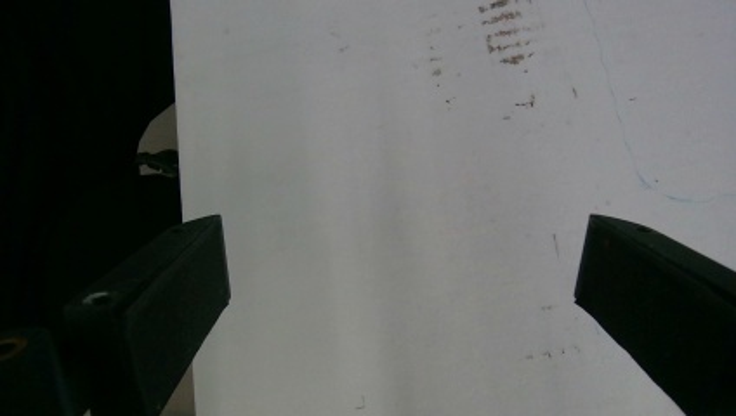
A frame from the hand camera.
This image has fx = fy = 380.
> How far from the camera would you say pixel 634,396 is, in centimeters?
roughly 22.2 centimeters
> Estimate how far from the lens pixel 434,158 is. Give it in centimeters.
roughly 25.0 centimeters
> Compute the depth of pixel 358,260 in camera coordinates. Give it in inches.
roughly 9.4 inches
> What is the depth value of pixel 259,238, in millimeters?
roughly 244 millimeters
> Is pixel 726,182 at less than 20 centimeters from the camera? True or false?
false
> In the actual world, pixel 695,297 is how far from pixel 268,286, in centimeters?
roughly 21.3 centimeters
